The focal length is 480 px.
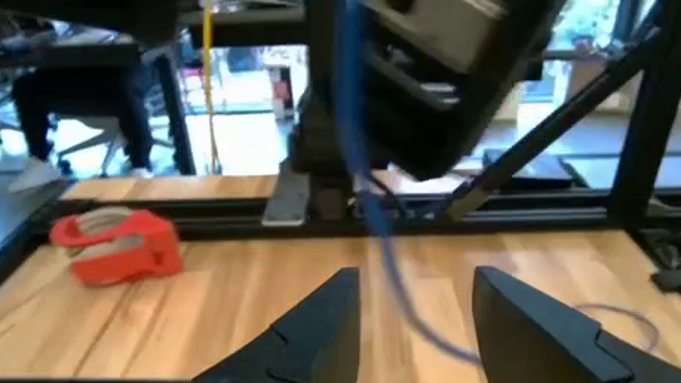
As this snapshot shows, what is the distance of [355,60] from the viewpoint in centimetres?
9.2

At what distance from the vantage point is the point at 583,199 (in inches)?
24.12

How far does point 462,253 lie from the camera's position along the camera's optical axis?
21.91 inches

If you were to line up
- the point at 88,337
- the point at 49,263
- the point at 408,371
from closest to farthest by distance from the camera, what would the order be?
the point at 408,371
the point at 88,337
the point at 49,263

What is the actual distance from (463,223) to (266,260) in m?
0.242

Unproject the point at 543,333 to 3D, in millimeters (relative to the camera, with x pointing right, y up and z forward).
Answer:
(30, -21, 68)

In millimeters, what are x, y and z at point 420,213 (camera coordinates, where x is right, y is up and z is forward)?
(101, -27, 599)

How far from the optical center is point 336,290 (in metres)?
0.090

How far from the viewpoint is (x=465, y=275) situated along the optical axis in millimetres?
519

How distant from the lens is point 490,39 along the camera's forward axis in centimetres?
6.6

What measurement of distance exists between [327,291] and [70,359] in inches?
17.58

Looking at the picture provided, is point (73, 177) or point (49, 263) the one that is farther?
point (73, 177)

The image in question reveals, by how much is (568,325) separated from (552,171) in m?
0.654

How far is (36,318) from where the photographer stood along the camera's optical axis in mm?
491

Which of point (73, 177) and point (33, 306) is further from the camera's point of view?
point (73, 177)

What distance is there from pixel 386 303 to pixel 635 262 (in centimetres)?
29.1

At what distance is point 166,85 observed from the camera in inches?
88.80

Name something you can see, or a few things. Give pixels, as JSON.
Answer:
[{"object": "cord", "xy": [395, 272]}]
